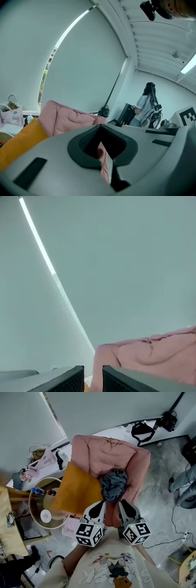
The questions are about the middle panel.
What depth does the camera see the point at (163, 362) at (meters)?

0.430 meters, roughly.

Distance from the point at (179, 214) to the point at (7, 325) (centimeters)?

Approximately 181.4 centimeters.

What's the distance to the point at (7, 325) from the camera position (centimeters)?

It's about 88.2 centimeters away.

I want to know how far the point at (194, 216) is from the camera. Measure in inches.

The point at (194, 216) sits about 38.0 inches away.

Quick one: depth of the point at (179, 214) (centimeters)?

About 95.6 centimeters from the camera.

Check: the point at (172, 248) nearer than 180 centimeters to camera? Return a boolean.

true

